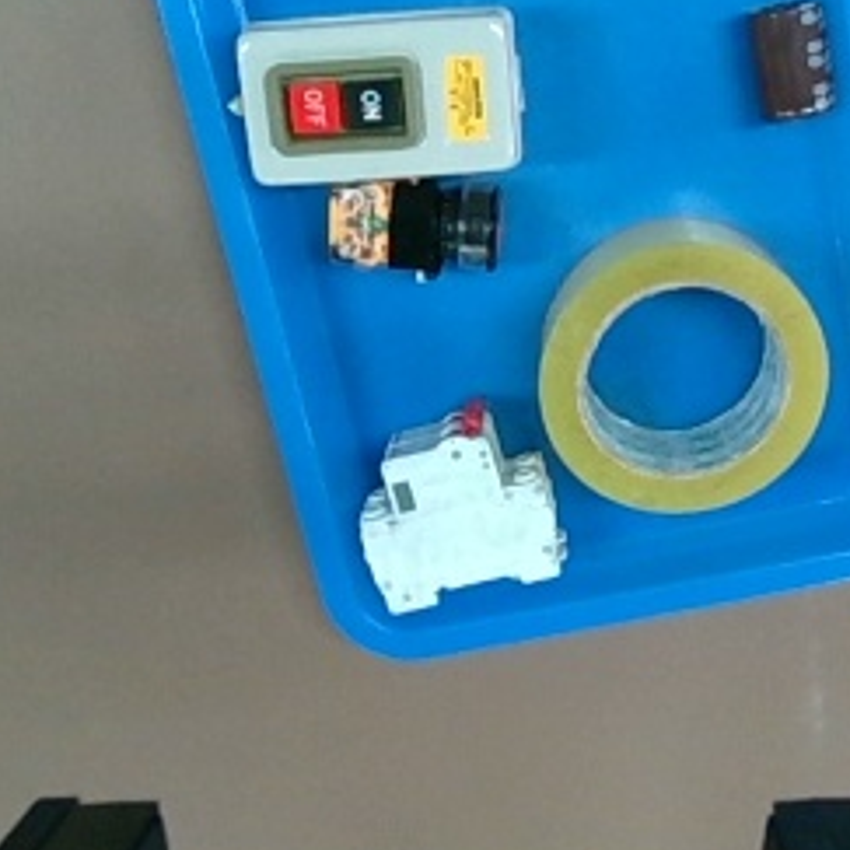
**Question:** Tell me the width of the tape roll @ (701, 466) in the real world. Use cm. Number only.
**Answer:** 10.8

